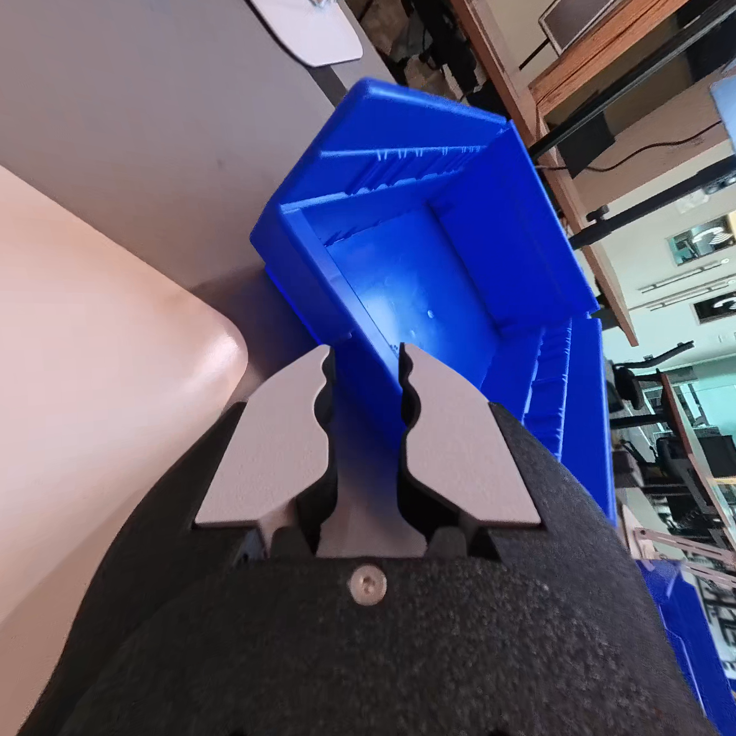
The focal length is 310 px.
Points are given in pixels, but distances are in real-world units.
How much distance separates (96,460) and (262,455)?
7.5 centimetres

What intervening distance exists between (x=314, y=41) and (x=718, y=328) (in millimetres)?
6365

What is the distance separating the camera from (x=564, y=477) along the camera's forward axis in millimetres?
71

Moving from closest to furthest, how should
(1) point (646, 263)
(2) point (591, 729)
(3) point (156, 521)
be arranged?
(2) point (591, 729), (3) point (156, 521), (1) point (646, 263)

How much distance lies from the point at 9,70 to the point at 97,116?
0.027 meters

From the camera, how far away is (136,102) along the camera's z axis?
155 mm

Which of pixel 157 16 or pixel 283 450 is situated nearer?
pixel 283 450

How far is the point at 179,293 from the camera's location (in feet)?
0.464

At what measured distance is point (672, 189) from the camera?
461mm

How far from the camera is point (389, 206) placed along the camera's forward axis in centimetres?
22.8

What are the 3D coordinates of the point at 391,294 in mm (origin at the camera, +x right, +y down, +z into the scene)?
(18, -56, 235)

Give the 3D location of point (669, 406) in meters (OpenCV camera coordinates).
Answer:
(2.339, 0.302, 2.395)

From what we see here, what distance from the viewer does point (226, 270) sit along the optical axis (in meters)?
0.162

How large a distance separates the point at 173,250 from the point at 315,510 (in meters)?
0.141

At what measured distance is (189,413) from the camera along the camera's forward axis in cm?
13.0

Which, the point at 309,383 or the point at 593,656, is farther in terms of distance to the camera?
the point at 309,383

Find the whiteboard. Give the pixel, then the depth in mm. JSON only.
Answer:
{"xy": [99, 358], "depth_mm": 115}

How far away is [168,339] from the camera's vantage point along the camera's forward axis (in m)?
0.133
